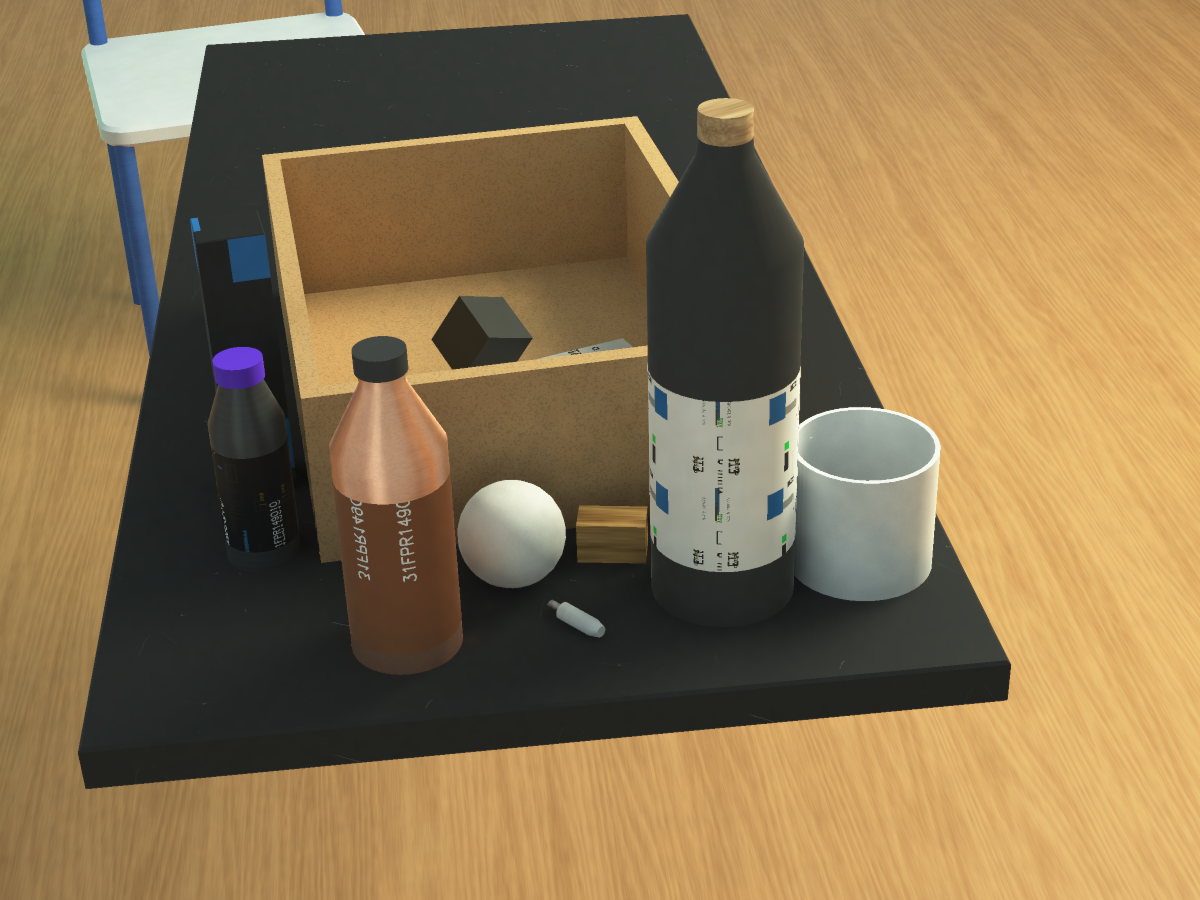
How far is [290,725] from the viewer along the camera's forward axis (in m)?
1.080

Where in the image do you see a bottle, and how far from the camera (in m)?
[252, 465], 1.173 m

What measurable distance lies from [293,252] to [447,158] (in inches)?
8.65

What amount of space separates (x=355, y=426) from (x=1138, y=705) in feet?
4.889

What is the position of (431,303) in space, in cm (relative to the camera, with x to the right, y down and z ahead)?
(-13.4, -11.7, 152.6)

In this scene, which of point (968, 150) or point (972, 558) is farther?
point (968, 150)

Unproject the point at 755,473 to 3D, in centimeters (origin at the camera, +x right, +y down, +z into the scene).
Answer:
(8.9, 1.3, 109.7)

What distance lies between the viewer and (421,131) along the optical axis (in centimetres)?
185.4

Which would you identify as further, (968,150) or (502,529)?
(968,150)

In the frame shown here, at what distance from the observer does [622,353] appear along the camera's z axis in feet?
3.925

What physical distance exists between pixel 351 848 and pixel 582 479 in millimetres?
1008

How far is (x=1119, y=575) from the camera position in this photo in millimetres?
2514

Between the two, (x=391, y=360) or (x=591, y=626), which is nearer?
(x=391, y=360)

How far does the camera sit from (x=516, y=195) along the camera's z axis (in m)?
1.542

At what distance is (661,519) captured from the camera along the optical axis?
3.723 ft

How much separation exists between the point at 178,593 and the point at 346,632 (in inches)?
4.68

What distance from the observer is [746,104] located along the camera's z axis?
1.031 meters

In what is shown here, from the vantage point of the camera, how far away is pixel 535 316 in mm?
1502
